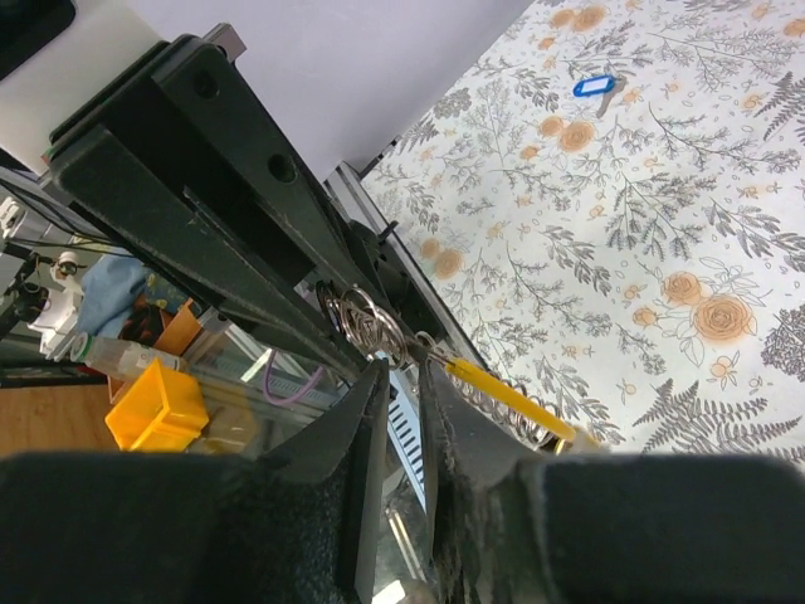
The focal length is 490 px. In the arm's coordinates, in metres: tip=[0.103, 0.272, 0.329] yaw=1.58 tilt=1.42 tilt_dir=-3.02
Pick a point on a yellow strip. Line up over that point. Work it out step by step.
Yellow strip: at (471, 374)
Going straight down, the gripper lands at: (657, 497)
Gap right in the image ≈ 0.007 m, ignoring height (the point only appears left of the landing spot because of the viewpoint)
Gap up in the image ≈ 0.005 m
Image right, in the arm's axes = (cos(yaw), sin(yaw)) = (cos(1.58), sin(1.58)) = (-0.009, 1.000)
Image up, in the arm's axes = (-sin(yaw), cos(yaw)) = (-1.000, -0.009)
Move = gap right × image right + gap up × image up = 0.007 × (-0.009, 1.000) + 0.005 × (-1.000, -0.009) = (-0.005, 0.007) m
New position = tip + move = (0.103, 0.272) + (-0.005, 0.007) = (0.098, 0.279) m
Length of the move = √((-0.005)² + 0.007²) = 0.009 m
Lined up already (within 0.02 m)? 0.009 < 0.02, so yes
